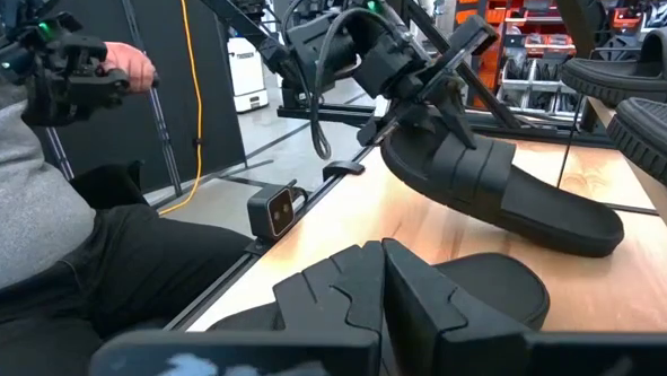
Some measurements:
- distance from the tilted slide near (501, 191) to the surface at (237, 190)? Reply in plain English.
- I'd say 1.84 meters.
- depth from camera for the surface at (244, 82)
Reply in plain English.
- Close to 3.10 meters.
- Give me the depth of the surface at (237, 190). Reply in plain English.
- Roughly 2.04 meters.
